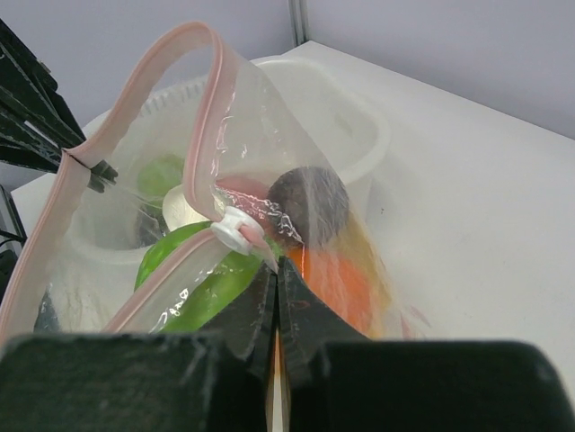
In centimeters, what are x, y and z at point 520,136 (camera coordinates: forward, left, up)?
(59.6, -35.6, 12.2)

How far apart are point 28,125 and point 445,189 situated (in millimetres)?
491

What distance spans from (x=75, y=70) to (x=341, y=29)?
20.89 inches

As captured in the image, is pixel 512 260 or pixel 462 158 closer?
pixel 512 260

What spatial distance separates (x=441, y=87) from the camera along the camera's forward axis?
2.372ft

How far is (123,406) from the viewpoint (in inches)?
1.16

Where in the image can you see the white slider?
[239,229]

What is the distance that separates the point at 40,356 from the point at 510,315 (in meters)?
0.463

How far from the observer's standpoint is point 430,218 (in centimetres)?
50.8

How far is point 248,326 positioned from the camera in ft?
0.271

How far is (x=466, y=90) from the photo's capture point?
68.7 centimetres

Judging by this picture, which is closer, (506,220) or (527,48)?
(506,220)

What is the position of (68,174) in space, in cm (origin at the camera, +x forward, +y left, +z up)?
(20.2, 11.6, 2.2)

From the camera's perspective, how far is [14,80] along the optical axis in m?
0.191

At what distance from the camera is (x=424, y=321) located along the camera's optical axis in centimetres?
40.9

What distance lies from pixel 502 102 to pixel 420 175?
0.227 metres

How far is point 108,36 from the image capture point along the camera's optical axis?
2.183 feet

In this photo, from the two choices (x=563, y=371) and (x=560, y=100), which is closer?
(x=563, y=371)
